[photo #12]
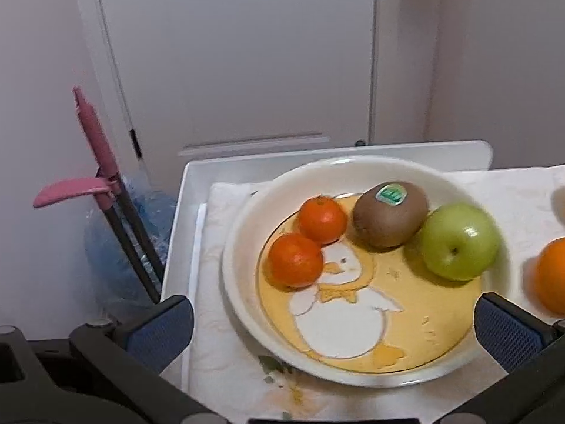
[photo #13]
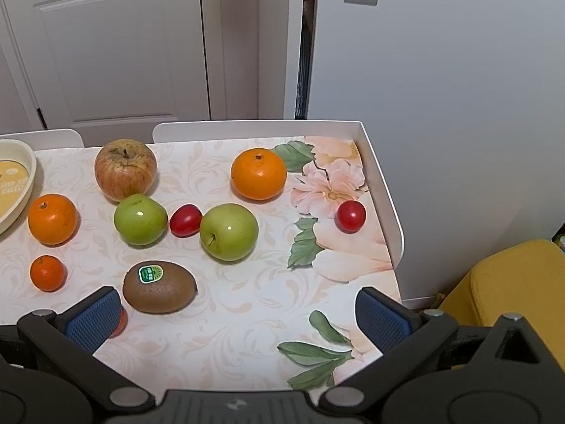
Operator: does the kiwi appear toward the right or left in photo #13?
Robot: left
